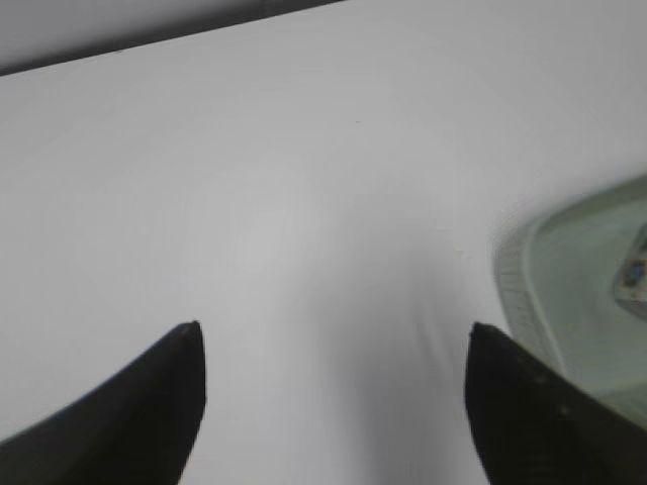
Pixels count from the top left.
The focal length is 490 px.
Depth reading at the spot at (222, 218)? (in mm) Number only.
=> 374
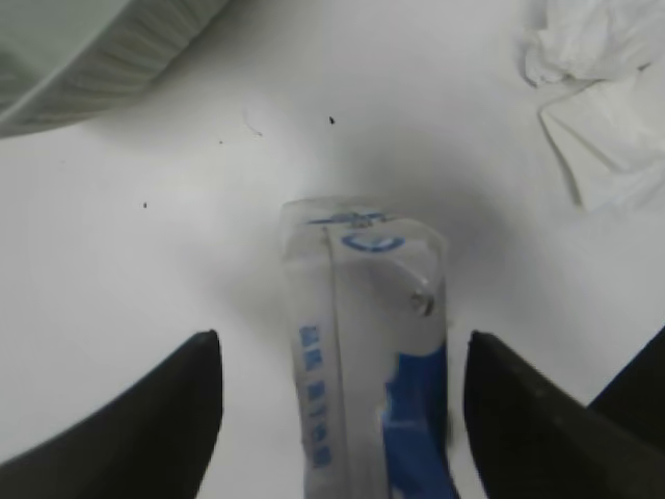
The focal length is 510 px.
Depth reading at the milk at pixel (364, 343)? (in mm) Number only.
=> 108
